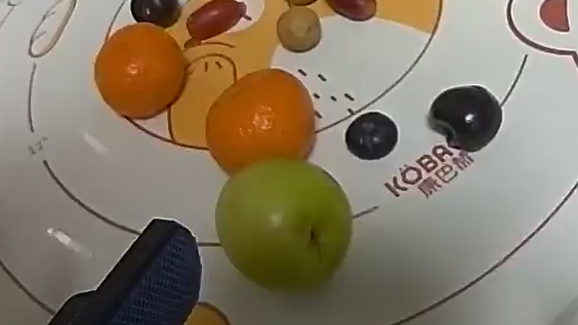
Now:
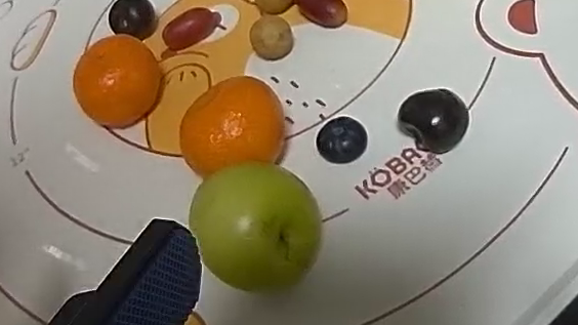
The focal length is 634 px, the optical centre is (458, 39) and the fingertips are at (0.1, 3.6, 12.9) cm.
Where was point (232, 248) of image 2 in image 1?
[262, 244]
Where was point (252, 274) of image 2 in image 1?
[280, 271]
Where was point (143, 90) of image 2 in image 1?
[167, 80]
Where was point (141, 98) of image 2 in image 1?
[164, 89]
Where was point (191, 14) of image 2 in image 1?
[215, 4]
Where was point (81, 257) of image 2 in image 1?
[96, 250]
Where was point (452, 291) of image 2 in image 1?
[482, 293]
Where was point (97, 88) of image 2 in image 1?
[120, 77]
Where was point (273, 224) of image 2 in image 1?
[304, 221]
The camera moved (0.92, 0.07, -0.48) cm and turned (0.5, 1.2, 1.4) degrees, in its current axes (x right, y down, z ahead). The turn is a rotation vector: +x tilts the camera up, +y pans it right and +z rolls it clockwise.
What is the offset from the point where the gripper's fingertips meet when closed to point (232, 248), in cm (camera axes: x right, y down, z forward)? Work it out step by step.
Match in image 1: (262, 244)
Lens distortion: too large to triangulate
Depth ≈ 19.8 cm
Right of the camera ≈ -7.7 cm
Down from the camera ≈ 7.1 cm
Offset = (right, down, depth) - fingertips = (-7.7, 7.1, 19.8) - (0.1, 3.6, 12.9) = (-7.8, 3.5, 6.9) cm
Would closing now pinch that exact spot? no
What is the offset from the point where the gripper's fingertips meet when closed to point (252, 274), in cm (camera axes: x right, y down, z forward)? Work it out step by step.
Match in image 1: (280, 271)
Lens distortion: too large to triangulate
Depth ≈ 19.9 cm
Right of the camera ≈ -7.1 cm
Down from the camera ≈ 8.1 cm
Offset = (right, down, depth) - fingertips = (-7.1, 8.1, 19.9) - (0.1, 3.6, 12.9) = (-7.2, 4.5, 7.0) cm
Would closing now pinch that exact spot? no
